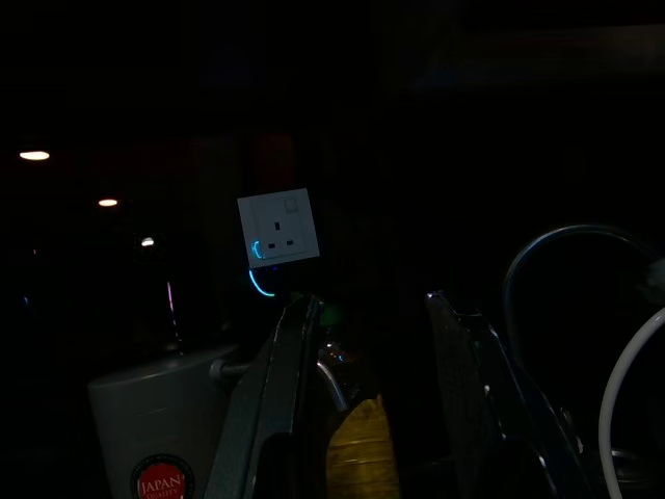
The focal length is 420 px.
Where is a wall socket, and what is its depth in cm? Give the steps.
Pixel: (277, 222)
Edge pixels: (272, 193), (284, 262)
Apparent size = sqrt((284 - 272)^2 + (262 - 193)^2) = 70 px
True size: about 8.4 cm
Distance from the camera = focal length * true size / apparent size = 420 * 8.4 / 70 = 50.4 cm
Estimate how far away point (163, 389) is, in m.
0.331
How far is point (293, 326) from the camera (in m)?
0.088
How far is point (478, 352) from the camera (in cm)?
7.8
